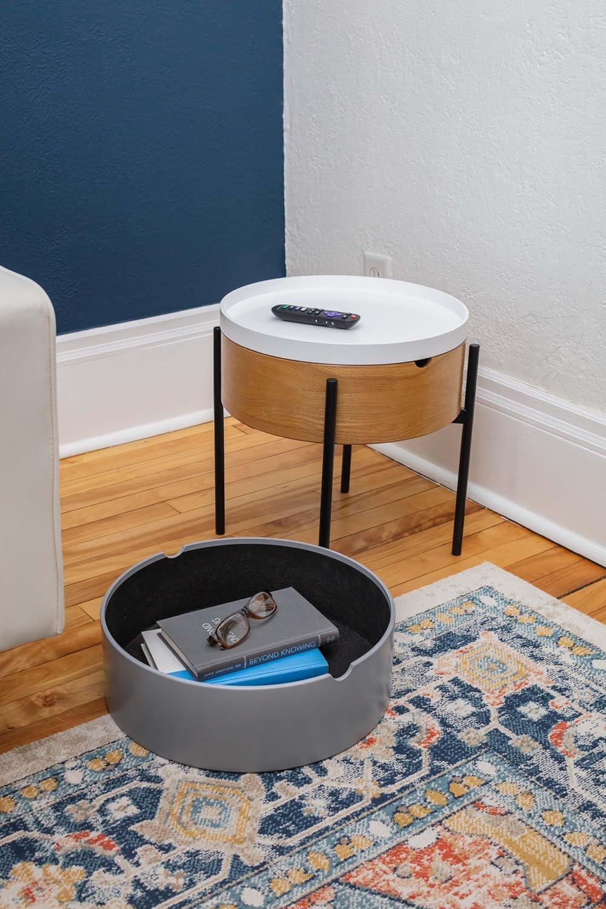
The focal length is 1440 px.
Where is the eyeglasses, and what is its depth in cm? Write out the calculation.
Pixel: (241, 621)
Opposite edges: (212, 645), (272, 596)
Apparent span = √((272 − 212)² + (645 − 596)²) = 77 px
Real span ≈ 10.8 cm
Depth = focal length × real span / apparent span = 1440 × 10.8 / 77 = 202.0 cm
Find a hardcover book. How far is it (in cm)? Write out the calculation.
Pixel: (239, 675)
Opposite edges: (146, 657), (324, 674)
Apparent span = √((324 − 146)² + (674 − 657)²) = 179 px
Real span ≈ 24.5 cm
Depth = focal length × real span / apparent span = 1440 × 24.5 / 179 = 197.1 cm
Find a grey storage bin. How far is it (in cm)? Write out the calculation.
Pixel: (259, 707)
Opposite edges: (103, 658), (389, 655)
Apparent span = √((389 − 103)² + (658 − 655)²) = 286 px
Real span ≈ 38.6 cm
Depth = focal length × real span / apparent span = 1440 × 38.6 / 286 = 194.3 cm
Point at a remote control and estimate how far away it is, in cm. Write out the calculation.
Pixel: (316, 316)
Opposite edges: (272, 311), (359, 321)
Apparent span = √((359 − 272)² + (321 − 311)²) = 88 px
Real span ≈ 13.8 cm
Depth = focal length × real span / apparent span = 1440 × 13.8 / 88 = 225.8 cm
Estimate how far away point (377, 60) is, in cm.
266.6
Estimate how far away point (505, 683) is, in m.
2.081
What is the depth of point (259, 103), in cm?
290.1
